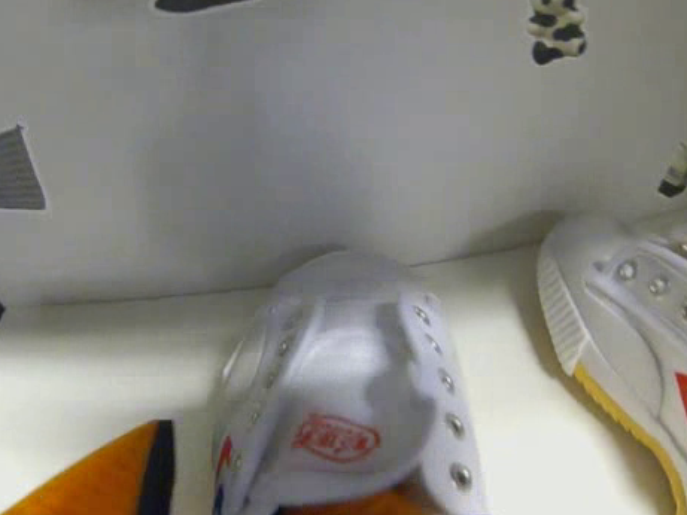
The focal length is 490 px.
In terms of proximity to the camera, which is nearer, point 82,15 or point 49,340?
point 82,15

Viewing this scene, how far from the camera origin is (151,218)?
0.188m

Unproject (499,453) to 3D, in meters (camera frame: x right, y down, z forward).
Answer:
(0.067, 0.087, 0.169)

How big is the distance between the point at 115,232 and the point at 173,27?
106mm

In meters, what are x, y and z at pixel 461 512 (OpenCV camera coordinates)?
(0.032, 0.066, 0.093)

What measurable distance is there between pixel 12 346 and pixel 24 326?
1.5 centimetres

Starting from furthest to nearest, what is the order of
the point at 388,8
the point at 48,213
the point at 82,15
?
the point at 48,213 > the point at 388,8 > the point at 82,15

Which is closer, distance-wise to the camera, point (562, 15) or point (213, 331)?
point (562, 15)

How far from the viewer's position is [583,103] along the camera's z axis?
18.5 centimetres

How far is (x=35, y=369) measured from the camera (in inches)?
7.42

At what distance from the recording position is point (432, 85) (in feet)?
0.548

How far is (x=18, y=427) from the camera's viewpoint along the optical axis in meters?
0.163

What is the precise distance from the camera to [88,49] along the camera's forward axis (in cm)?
12.9

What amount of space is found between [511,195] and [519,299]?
5.8 centimetres

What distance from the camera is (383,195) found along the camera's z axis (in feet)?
0.662

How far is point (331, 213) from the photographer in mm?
204

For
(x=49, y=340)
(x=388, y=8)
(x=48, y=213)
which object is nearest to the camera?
(x=388, y=8)

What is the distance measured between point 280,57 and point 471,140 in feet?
0.289

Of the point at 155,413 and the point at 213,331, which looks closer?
the point at 155,413

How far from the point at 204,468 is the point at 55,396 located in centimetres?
8.1

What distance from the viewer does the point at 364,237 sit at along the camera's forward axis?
217 millimetres

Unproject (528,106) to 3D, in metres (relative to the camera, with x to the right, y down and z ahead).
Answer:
(0.082, -0.067, 0.182)

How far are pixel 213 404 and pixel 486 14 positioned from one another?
203 millimetres
